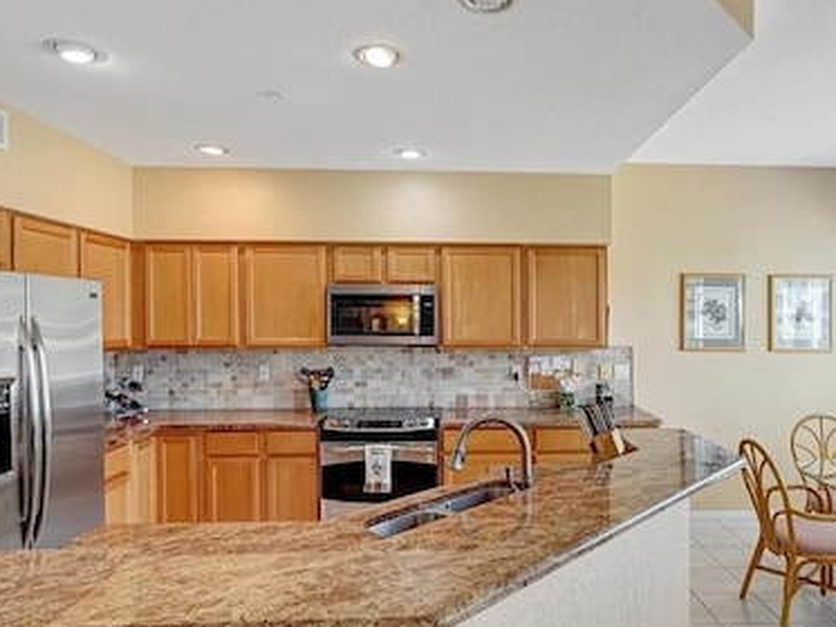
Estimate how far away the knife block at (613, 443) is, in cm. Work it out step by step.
Edge pixels: (593, 461), (636, 446)
True span: about 19.2 cm
Span in the image = sqrt((636 - 593)^2 + (461 - 446)^2) = 46 px
Focal length: about 610 px
Distance from the camera = focal length * true span / span in the image = 610 * 19.2 / 46 = 254.6 cm
